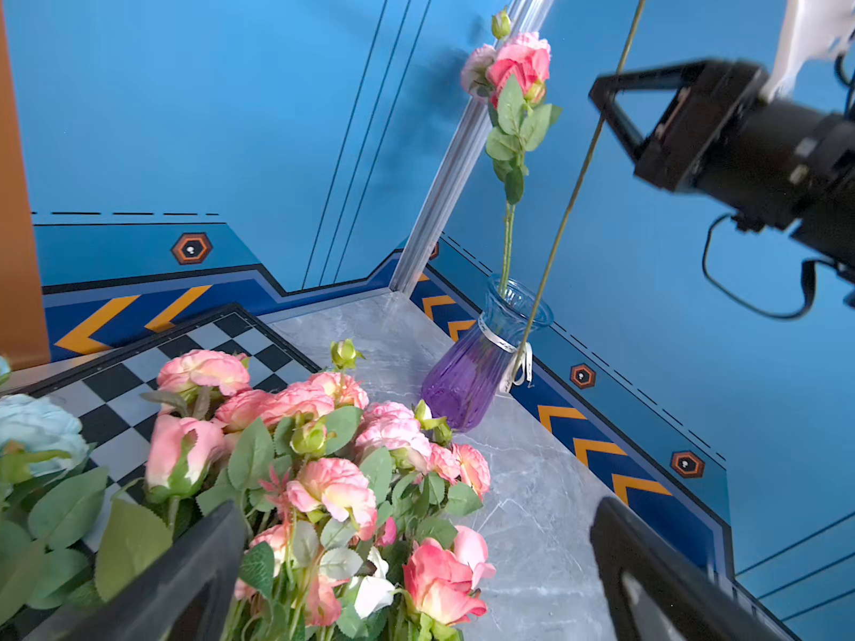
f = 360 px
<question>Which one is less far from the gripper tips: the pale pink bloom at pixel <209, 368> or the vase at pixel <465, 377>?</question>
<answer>The pale pink bloom.</answer>
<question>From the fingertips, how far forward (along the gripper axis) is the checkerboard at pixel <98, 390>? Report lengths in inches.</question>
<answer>Approx. 8.4 inches.</answer>
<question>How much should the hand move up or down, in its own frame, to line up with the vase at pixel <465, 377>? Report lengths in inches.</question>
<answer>Down 8.7 inches.</answer>
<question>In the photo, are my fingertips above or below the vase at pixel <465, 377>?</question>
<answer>Below.</answer>
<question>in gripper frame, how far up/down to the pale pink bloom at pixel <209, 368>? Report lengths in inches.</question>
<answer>Down 4.1 inches.</answer>
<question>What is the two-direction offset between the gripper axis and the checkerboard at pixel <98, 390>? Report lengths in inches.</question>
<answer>Left 12.1 inches / down 5.0 inches.</answer>
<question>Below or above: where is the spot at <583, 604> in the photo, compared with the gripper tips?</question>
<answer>Below.</answer>
